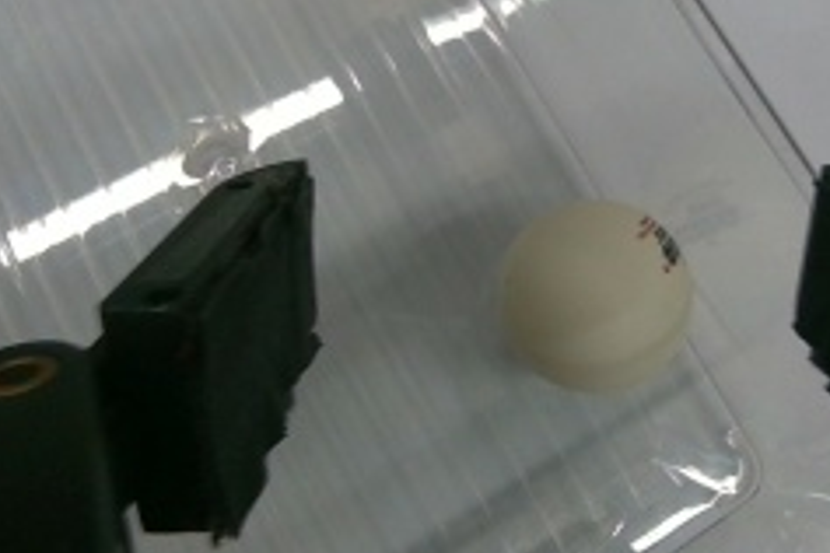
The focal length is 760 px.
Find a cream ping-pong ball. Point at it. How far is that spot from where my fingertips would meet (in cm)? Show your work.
Where the fingertips would meet: pixel (559, 233), depth ≈ 11.2 cm
Cream ping-pong ball: pixel (607, 323), depth ≈ 15.1 cm
Forward = object depth − fingertip depth = 15.1 − 11.2 = 3.9 cm
Right of the fingertips ≈ 1.3 cm
Down from the fingertips ≈ 2.0 cm
Distance = √(forward² + right² + down²) = √(3.9² + 1.3² + 2.0²) = 4.6 cm
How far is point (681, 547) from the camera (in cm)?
17.3
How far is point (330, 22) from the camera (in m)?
0.190
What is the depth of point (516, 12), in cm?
19.7
